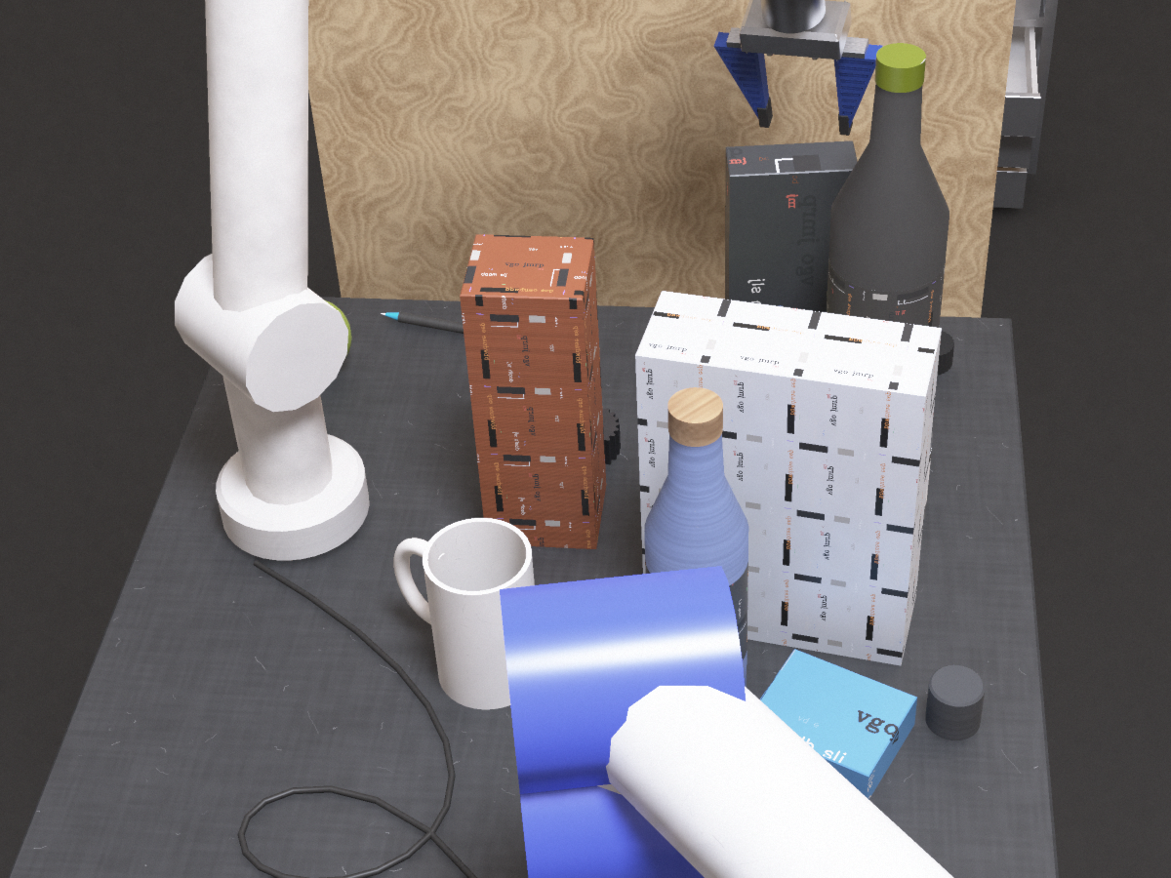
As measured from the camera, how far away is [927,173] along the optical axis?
4.092 feet

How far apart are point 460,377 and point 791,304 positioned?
9.87 inches

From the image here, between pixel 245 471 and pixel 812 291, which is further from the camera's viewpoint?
pixel 812 291

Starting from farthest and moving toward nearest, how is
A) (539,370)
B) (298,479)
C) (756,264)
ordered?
(756,264) → (298,479) → (539,370)

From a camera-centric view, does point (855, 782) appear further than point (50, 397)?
No

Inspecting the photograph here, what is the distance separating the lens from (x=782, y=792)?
83.7 cm

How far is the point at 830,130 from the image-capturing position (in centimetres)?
175.7

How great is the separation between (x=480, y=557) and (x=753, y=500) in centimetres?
17.5

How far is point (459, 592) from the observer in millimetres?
1156

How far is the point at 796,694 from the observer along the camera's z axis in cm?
118.4

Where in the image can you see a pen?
(426, 321)

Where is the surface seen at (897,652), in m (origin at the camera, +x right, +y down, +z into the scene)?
(0.193, 0.132, 1.224)

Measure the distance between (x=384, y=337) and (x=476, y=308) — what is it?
0.321 m

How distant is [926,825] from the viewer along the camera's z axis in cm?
114.0

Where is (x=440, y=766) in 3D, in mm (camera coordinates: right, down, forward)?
(-87, 197, 1189)

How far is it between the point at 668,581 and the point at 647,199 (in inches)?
38.05

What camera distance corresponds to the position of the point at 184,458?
141.0 centimetres

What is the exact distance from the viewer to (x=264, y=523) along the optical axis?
51.40 inches
